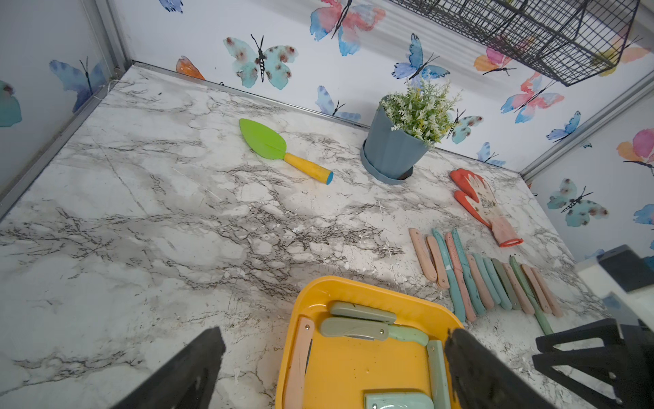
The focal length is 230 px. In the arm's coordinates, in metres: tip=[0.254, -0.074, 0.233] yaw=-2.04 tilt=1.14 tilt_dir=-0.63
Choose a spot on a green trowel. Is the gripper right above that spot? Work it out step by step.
Green trowel: pixel (269, 139)
Going straight down, the gripper lands at: (267, 373)
Error right in the picture: about -0.054 m
Error up in the picture: about 0.354 m
Picture right, in the arm's axes = (cos(yaw), sin(yaw)) = (cos(-2.04), sin(-2.04)) = (-0.452, -0.892)
Picture up, in the arm's axes = (-sin(yaw), cos(yaw)) = (0.892, -0.452)
Move = error right * picture right + error up * picture up = -0.054 * (-0.452, -0.892) + 0.354 * (0.892, -0.452) = (0.340, -0.112) m
Goal = tip + move = (0.254, -0.074) + (0.340, -0.112) = (0.594, -0.186) m
Length of the move = sqrt(0.340^2 + (-0.112)^2) = 0.358 m
Lined up (within 0.02 m)? 0.358 >= 0.02, so no
